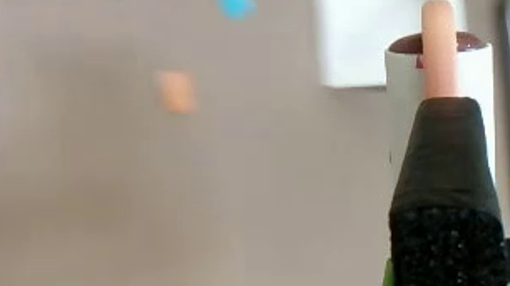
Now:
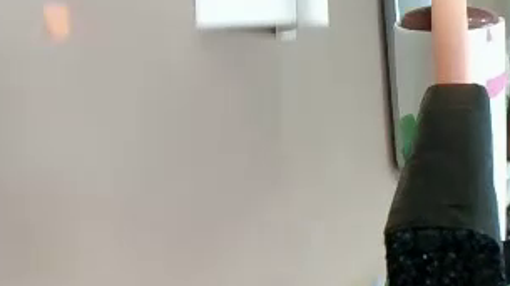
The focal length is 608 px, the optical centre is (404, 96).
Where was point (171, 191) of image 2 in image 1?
[298, 265]
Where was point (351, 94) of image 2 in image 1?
hidden
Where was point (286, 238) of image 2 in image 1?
out of view
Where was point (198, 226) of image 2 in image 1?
out of view
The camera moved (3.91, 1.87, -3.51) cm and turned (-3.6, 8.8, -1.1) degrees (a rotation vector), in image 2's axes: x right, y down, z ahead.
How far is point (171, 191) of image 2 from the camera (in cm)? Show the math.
Match in image 1: (298, 265)
Lens distortion: too large to triangulate
Depth by eye ≈ 43.8 cm
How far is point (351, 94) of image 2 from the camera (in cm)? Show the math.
Match in image 1: hidden, so can't triangulate
Depth by eye ≈ 77.1 cm
